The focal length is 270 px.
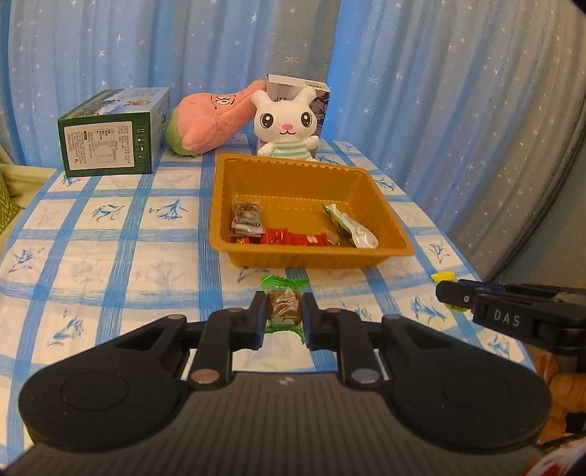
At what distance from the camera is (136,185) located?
0.444 m

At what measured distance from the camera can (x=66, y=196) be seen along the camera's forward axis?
1.245ft

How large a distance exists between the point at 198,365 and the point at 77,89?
3.495ft

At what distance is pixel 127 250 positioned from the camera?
1.088 ft

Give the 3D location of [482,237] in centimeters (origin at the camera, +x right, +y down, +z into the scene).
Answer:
(93.8, 2.9, 105.2)

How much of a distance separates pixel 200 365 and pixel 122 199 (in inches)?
17.24

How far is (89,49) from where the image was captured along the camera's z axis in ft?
1.839

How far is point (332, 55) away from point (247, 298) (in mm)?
680

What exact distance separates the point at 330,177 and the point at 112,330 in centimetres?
41.3

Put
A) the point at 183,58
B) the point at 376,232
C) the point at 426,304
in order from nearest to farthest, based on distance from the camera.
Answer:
the point at 426,304
the point at 376,232
the point at 183,58

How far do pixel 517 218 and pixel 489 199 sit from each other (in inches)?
7.02

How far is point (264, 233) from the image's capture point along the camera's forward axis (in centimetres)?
36.9

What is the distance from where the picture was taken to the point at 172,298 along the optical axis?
0.296 m

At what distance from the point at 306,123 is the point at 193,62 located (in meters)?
0.452

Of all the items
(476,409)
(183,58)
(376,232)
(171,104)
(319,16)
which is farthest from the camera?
(171,104)

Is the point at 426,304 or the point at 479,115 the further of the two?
the point at 479,115

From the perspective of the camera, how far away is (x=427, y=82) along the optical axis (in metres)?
0.664

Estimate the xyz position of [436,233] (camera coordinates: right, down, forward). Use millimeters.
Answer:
(311, 5, 504)

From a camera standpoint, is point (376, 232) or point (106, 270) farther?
point (376, 232)

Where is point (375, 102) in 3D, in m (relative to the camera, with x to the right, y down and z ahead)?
(0.275, -0.393, 0.738)

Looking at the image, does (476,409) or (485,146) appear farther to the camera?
(485,146)

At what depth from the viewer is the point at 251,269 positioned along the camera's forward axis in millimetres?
357

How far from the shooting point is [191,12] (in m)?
0.539
